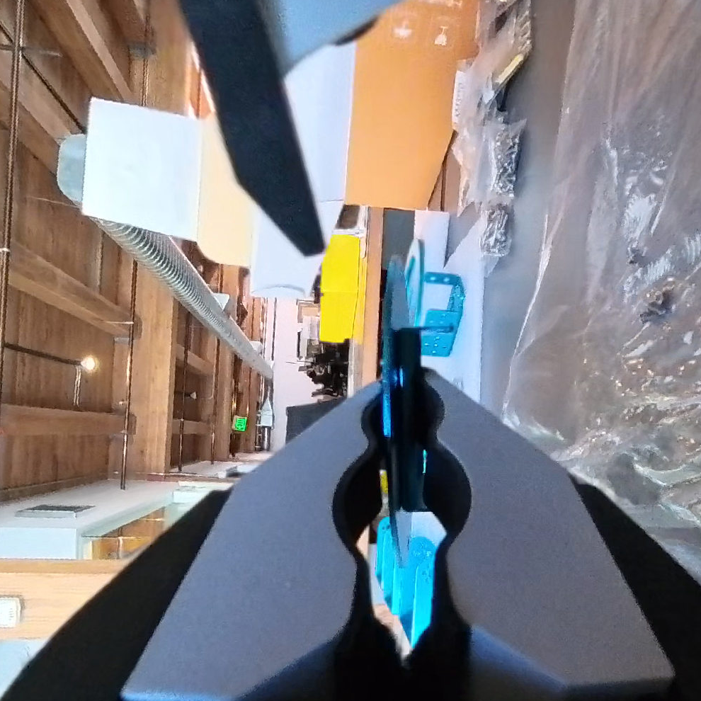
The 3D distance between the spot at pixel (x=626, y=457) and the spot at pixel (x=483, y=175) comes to 8.9 inches.
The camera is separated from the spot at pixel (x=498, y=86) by 13.1 inches.
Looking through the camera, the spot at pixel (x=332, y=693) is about 2.6 inches away.
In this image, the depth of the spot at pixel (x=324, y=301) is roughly 66.0 inches.
